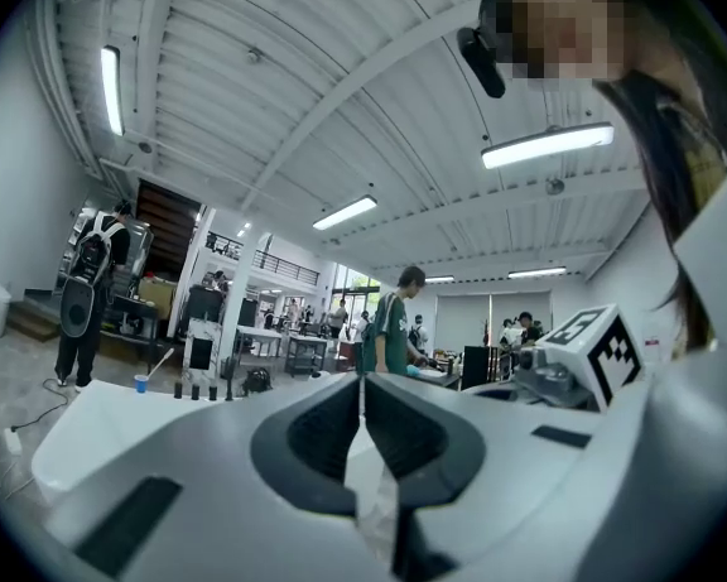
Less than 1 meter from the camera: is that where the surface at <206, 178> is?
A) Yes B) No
B)
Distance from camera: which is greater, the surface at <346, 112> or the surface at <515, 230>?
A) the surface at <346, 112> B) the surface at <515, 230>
B)
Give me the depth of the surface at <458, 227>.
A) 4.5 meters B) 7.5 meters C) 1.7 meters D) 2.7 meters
D)
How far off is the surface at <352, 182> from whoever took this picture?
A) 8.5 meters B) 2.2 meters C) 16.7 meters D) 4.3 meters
B)
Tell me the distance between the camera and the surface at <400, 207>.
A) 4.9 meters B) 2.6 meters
B)
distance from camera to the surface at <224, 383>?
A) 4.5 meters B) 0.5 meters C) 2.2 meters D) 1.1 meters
C)
